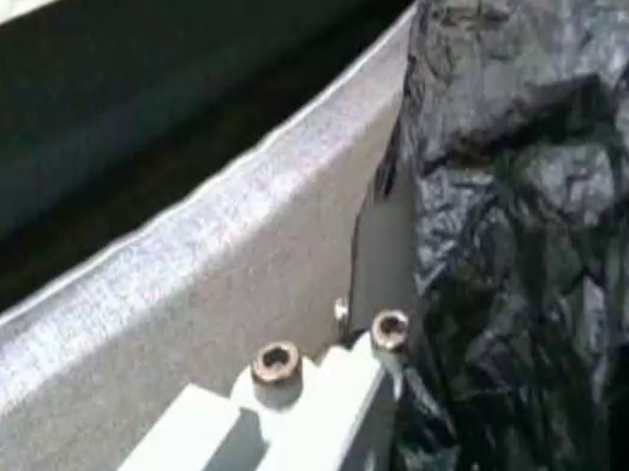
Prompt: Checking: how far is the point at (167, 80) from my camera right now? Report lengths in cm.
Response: 39.2 centimeters.

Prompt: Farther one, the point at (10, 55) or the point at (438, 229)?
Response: The point at (10, 55).

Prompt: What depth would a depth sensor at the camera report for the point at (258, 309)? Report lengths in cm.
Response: 45.1 centimeters.

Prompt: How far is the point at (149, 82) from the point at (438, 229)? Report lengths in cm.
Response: 32.4 centimeters.

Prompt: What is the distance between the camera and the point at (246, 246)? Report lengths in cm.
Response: 41.9 centimeters.

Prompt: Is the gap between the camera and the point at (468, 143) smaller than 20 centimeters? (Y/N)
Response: Y.

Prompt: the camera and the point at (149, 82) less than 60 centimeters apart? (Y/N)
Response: Y.

